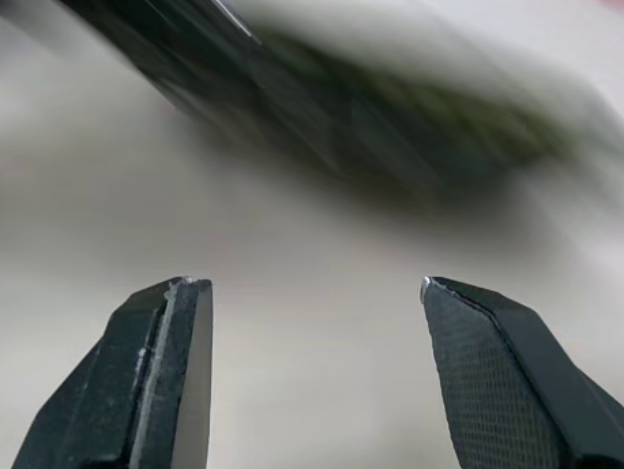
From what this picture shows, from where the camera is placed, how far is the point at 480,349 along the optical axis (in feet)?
0.264

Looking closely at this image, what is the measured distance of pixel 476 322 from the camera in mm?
82

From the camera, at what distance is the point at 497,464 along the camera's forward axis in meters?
0.074

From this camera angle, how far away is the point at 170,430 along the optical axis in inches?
2.29

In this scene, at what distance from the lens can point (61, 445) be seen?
5.6 centimetres

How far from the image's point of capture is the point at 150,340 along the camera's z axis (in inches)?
2.67

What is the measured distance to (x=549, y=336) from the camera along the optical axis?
7.5cm

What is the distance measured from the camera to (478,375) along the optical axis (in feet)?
0.266

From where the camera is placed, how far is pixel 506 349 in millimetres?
72
